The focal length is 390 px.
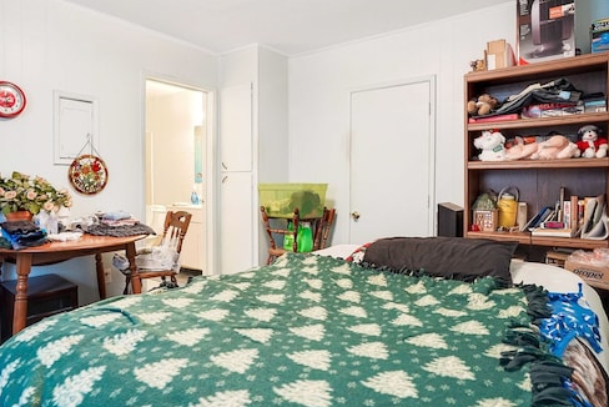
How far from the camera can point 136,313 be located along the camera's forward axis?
1258 mm

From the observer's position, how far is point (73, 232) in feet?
8.48

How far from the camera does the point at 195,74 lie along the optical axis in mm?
3882

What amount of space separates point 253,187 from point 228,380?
3106 millimetres

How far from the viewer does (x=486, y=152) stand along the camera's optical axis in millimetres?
2890

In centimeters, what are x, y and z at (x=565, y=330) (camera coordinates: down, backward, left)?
(36, -121, -75)

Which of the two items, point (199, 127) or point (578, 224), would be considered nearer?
point (578, 224)

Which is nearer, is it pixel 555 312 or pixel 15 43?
pixel 555 312

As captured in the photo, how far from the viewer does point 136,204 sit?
340cm

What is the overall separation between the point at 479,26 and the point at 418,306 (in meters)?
2.60

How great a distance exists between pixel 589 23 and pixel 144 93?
349 centimetres

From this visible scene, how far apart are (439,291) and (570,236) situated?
4.96 feet

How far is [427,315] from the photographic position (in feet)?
4.63

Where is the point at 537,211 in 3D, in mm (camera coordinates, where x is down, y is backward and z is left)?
(50, -2988, -1686)

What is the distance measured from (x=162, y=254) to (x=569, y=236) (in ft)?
9.52

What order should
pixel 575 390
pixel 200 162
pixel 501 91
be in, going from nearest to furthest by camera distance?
pixel 575 390 < pixel 501 91 < pixel 200 162

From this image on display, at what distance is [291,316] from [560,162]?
2.15 m

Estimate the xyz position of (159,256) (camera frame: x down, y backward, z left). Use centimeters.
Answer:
(43, -316, 119)

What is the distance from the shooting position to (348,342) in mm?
1159

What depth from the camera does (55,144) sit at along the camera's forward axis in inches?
112

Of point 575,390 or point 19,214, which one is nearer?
point 575,390

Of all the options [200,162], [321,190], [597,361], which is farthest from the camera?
[200,162]

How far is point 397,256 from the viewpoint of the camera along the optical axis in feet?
6.67
